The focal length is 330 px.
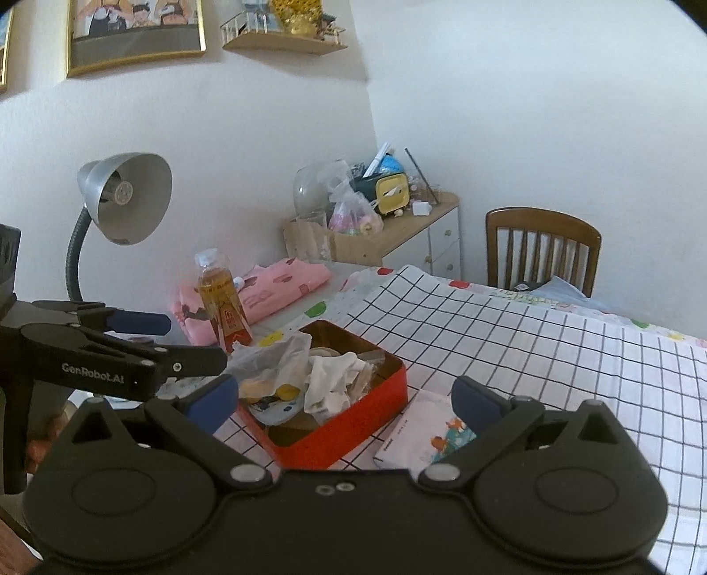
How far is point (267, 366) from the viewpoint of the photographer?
41.2 centimetres

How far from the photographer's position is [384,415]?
37.2 cm

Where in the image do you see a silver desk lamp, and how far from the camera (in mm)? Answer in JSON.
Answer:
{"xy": [124, 199], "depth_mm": 384}

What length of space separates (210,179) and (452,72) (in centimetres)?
92.7

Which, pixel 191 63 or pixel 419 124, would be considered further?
pixel 419 124

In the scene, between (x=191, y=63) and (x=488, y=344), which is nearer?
(x=488, y=344)

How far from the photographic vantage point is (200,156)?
0.737 m

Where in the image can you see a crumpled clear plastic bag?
(274, 358)

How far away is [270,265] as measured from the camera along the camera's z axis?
98.3 cm

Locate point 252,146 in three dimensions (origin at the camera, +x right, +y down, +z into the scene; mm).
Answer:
(-275, -451, 851)

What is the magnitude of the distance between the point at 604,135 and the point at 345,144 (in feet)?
3.119

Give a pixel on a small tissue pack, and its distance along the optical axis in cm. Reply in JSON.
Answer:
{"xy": [424, 434], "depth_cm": 32.8}

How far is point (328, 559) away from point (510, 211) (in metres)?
1.191

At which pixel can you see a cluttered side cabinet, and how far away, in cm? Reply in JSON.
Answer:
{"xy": [385, 230], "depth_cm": 97.4}

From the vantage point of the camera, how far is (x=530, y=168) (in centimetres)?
96.5

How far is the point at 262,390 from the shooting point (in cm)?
37.9

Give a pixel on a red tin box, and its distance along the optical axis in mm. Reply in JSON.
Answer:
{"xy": [354, 420], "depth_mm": 340}

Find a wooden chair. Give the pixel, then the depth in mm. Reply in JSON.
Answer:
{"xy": [541, 248], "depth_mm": 1030}

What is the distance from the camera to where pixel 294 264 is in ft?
2.733

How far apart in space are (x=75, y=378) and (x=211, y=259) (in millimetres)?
430

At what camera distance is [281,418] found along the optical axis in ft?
1.180

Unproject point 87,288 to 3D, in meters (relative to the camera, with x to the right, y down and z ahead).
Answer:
(-0.590, -0.032, 0.575)

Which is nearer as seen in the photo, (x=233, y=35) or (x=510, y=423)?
(x=510, y=423)
